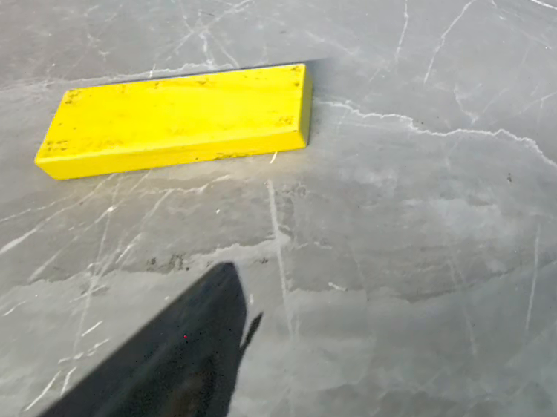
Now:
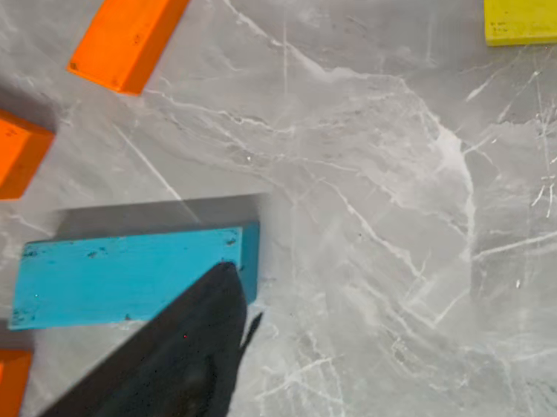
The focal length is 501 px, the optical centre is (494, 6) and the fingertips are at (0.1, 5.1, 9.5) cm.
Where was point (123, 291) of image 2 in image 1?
out of view
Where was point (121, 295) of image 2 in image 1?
out of view
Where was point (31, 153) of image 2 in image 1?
out of view
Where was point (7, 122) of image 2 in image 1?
out of view
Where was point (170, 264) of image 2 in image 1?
out of view
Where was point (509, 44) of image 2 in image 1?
[84, 175]
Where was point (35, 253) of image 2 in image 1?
out of view
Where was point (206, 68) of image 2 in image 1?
out of view
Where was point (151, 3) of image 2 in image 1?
out of view
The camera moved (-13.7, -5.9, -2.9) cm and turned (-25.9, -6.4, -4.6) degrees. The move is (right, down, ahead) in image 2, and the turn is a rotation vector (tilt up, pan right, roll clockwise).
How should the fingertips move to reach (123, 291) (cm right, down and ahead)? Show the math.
Same point in image 1: out of view, so can't triangulate
Depth by eye ≈ 19.8 cm
Right of the camera ≈ -14.7 cm
Down from the camera ≈ 10.6 cm
From the fingertips = (right, down, depth) − fingertips = (-14.7, 10.6, 19.8) − (0.1, 5.1, 9.5) = (-14.8, 5.5, 10.3) cm
Would closing now pinch that exact spot? no
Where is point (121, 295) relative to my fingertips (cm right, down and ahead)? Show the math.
Same point in image 1: out of view, so can't triangulate
Depth by eye ≈ 19.8 cm
Right of the camera ≈ -14.8 cm
Down from the camera ≈ 10.7 cm
From the fingertips = (right, down, depth) − fingertips = (-14.8, 10.7, 19.8) − (0.1, 5.1, 9.5) = (-14.9, 5.6, 10.3) cm
Would closing now pinch that exact spot? no
